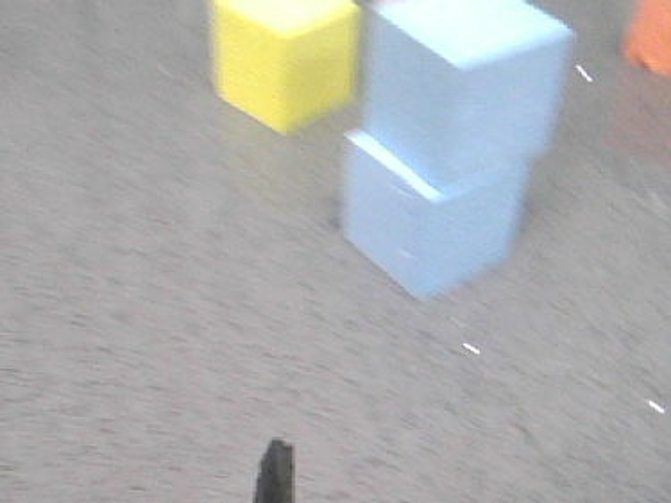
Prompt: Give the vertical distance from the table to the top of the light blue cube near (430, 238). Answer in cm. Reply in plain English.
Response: Its top is 5.9 centimetres up.

